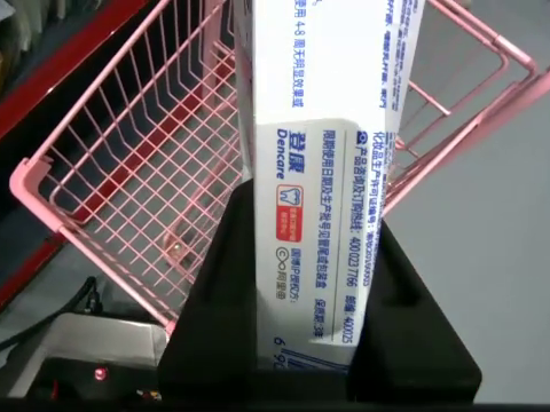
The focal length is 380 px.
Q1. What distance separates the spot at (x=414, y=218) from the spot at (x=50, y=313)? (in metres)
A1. 1.124 m.

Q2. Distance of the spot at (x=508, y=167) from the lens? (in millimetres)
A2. 1221 mm.

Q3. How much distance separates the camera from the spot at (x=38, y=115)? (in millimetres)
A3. 702 mm.

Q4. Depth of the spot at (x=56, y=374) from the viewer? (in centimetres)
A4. 81.2 cm.

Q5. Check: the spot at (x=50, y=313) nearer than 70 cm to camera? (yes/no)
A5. No.

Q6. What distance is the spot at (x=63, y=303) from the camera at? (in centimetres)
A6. 106.4 cm.

